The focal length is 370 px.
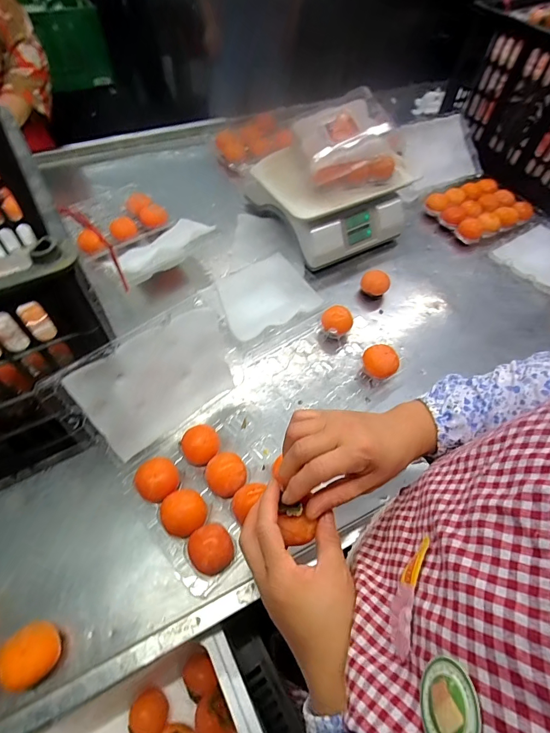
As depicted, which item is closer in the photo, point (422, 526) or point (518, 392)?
point (422, 526)

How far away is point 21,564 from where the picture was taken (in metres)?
0.434

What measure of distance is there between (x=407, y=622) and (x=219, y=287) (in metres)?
0.582

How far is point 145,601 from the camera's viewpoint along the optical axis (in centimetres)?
41.9

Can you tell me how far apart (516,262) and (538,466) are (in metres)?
0.702

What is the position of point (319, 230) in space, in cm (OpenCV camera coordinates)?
(8.4, -25.7, 69.4)

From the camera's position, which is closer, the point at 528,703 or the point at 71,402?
the point at 528,703

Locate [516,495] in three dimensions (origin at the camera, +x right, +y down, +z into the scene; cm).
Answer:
(13.6, 7.3, 20.6)

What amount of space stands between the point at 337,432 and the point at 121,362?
0.261 m

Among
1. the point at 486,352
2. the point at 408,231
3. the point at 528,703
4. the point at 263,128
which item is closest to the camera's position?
the point at 528,703

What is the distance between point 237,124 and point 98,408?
0.981 meters

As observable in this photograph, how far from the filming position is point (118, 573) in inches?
17.29

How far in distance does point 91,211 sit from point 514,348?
902mm

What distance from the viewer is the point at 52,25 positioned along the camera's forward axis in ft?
3.899

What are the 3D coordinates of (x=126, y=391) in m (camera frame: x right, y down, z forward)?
(-0.182, 0.031, 0.450)

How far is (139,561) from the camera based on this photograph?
0.446 meters

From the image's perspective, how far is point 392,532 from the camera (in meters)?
0.311

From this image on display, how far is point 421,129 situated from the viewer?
83.3 centimetres

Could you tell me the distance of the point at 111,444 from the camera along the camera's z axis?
1.501 ft

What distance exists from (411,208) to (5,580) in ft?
3.211

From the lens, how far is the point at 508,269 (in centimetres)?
75.1

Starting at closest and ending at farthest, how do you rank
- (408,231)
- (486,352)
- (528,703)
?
(528,703) < (486,352) < (408,231)

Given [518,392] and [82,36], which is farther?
[82,36]
